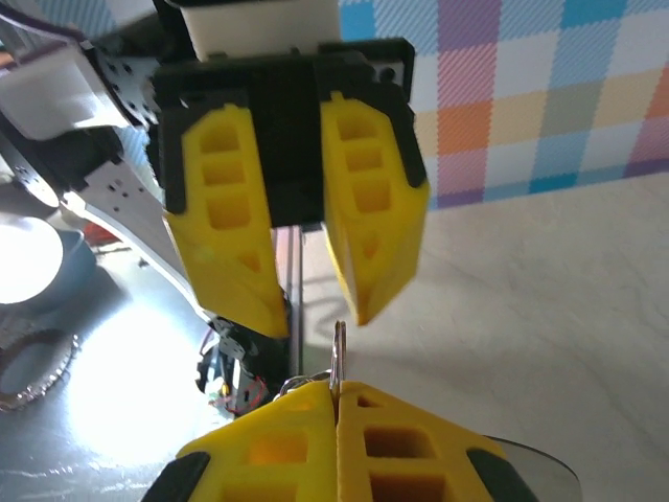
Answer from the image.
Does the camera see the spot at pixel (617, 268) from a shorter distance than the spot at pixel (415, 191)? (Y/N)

N.

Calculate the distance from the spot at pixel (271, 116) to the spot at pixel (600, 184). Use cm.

Approximately 75.1 centimeters.

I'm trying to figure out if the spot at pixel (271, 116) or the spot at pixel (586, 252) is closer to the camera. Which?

The spot at pixel (271, 116) is nearer the lens.

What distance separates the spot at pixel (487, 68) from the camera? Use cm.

Estimated at 61.5 centimeters.

